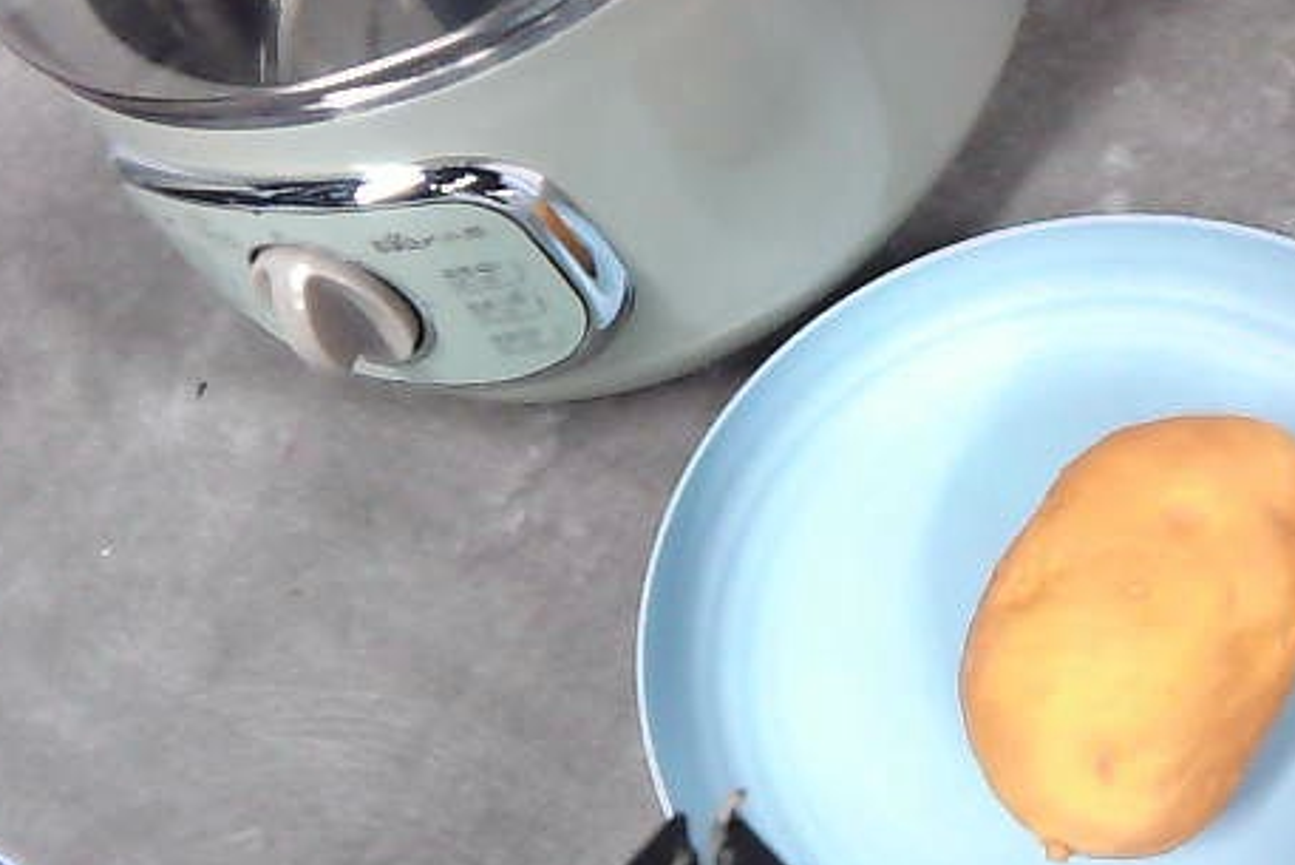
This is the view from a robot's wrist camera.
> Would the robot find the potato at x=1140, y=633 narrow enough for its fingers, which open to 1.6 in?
No
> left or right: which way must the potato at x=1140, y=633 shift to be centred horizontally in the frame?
Left
